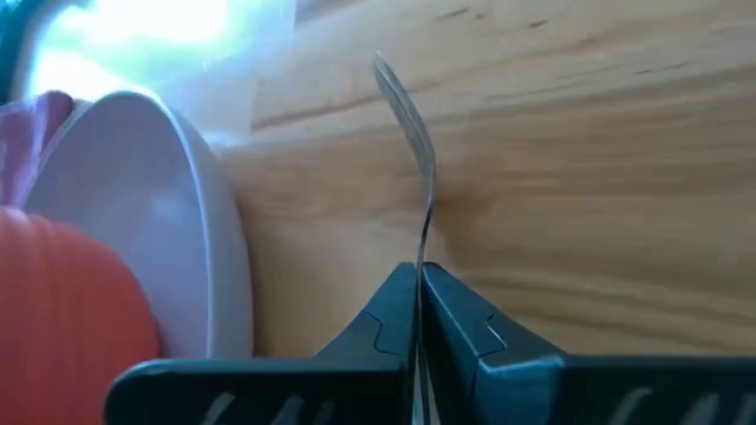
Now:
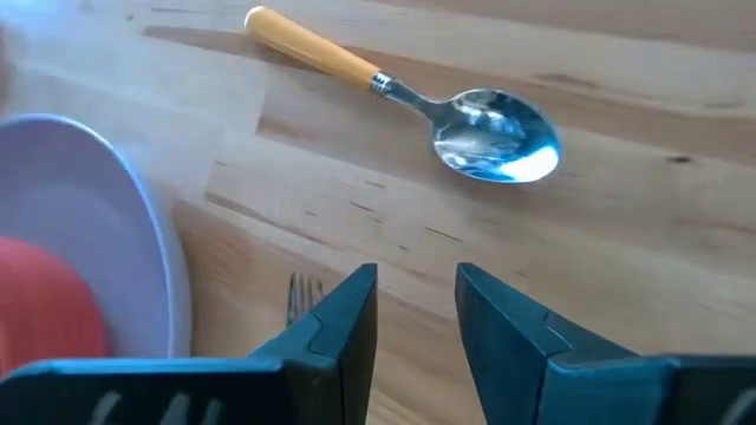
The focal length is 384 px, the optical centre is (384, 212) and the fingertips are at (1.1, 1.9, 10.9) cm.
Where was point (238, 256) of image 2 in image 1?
[296, 176]
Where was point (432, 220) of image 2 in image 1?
out of view
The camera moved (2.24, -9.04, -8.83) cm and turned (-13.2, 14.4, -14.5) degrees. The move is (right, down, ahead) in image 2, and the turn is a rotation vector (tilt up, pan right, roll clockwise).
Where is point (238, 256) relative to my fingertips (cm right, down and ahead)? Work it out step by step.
In image 1: (296, 176)
Lens distortion: small
Without the rotation = (296, 176) rotated by (13.2, -14.4, 14.5) degrees = (204, 37)
Disparity in y = 37 - 256 = -219 px
Pixels from centre = 37 - 212 = -175 px
Depth = (focal length × move down - pixels from centre × move ahead) / disparity = (384 × (-9.04) - (-175) × (-8.83)) / (-219) = (-3471.36 - 1545.25) / (-219) = -5016.61 / (-219) = 22.9 cm
Right of the camera = (x - centre x) × depth / focal length = (238 - 384) × 22.9 / 384 = -8.7 cm
Down from the camera = (y - centre y) × depth / focal length = (256 - 212) × 22.9 / 384 = 2.6 cm
From the fingertips = (right, down, depth) - fingertips = (-8.7, 2.6, 22.9) - (1.1, 1.9, 10.9) = (-9.8, 0.7, 12.0) cm
Is that point where the fingertips would close? no
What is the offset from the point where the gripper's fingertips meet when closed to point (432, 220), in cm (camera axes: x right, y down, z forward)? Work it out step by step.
In image 1: out of view, so can't triangulate
Estimated depth ≈ 19.4 cm
Right of the camera = (x - centre x) × depth / focal length = (432 - 384) × 19.4 / 384 = 2.4 cm
Down from the camera = (y - centre y) × depth / focal length = (220 - 212) × 19.4 / 384 = 0.4 cm
From the fingertips = (right, down, depth) - fingertips = (2.4, 0.4, 19.4) - (1.1, 1.9, 10.9) = (1.3, -1.5, 8.5) cm
Is that point where the fingertips would close? no
